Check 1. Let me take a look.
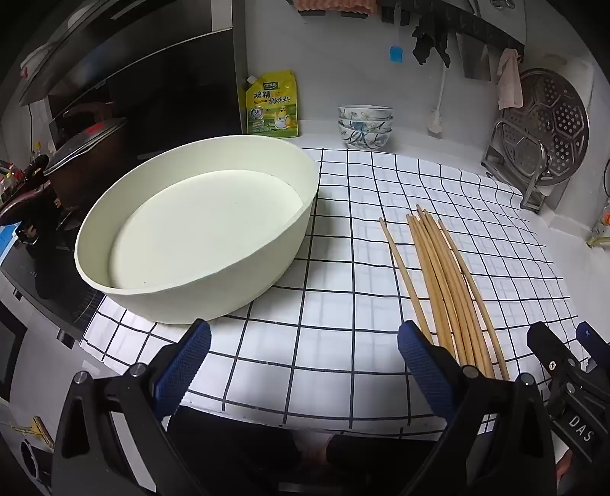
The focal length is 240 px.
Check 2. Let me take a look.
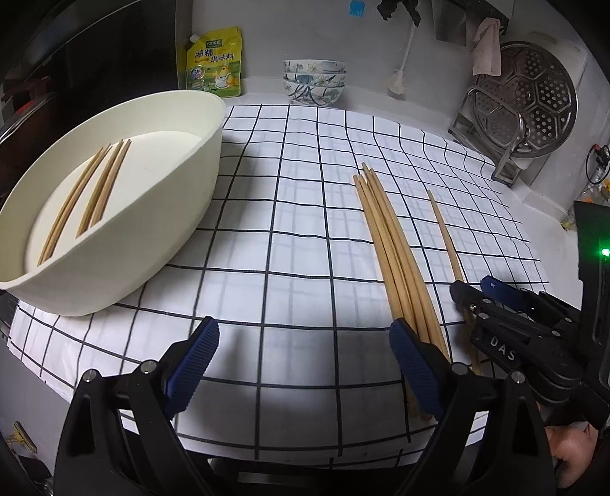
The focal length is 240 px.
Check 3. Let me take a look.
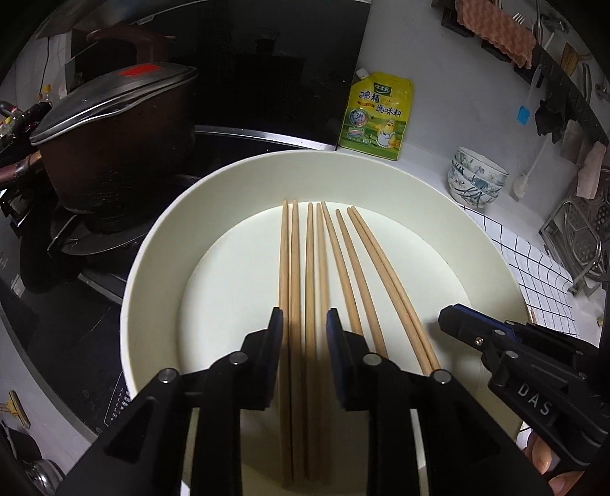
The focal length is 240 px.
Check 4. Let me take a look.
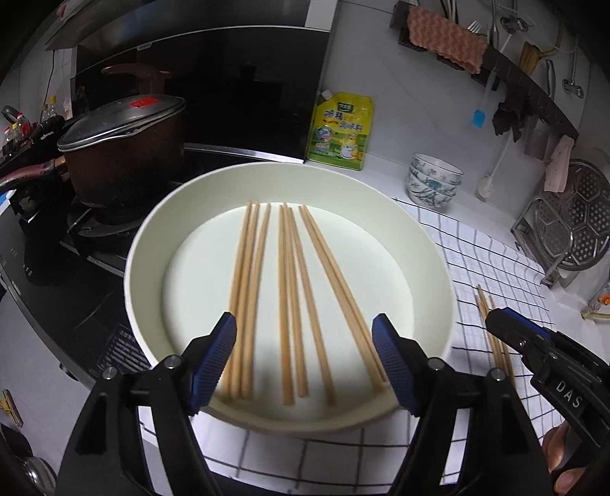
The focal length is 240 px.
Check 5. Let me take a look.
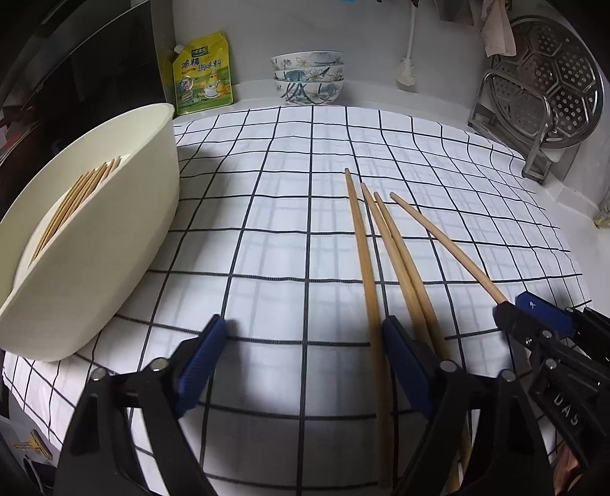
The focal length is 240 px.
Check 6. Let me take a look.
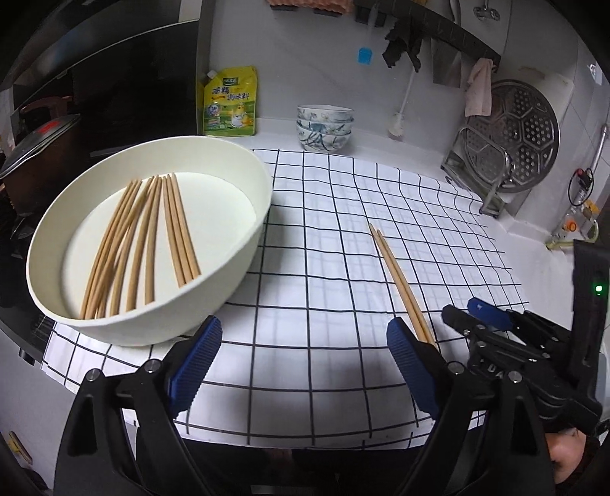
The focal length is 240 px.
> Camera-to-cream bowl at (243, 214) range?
approximately 0.264 m
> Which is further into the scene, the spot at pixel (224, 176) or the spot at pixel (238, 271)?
the spot at pixel (224, 176)
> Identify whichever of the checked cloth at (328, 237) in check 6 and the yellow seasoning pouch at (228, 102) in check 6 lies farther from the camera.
the yellow seasoning pouch
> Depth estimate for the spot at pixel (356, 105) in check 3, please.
approximately 0.374 m
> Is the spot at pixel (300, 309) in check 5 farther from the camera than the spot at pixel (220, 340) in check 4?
yes
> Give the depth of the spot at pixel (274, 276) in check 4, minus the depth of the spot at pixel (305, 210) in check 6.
-0.092 m
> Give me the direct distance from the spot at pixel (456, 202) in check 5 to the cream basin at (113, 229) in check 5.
approximately 0.273 m
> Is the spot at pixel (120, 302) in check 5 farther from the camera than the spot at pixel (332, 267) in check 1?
no
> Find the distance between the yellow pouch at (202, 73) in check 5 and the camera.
approximately 0.332 m
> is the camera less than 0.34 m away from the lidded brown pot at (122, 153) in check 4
yes
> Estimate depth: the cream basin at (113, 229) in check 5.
approximately 0.090 m
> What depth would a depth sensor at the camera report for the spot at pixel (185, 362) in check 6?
approximately 0.074 m
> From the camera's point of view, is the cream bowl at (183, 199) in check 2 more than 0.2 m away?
no
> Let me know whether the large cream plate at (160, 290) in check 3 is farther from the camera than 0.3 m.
no
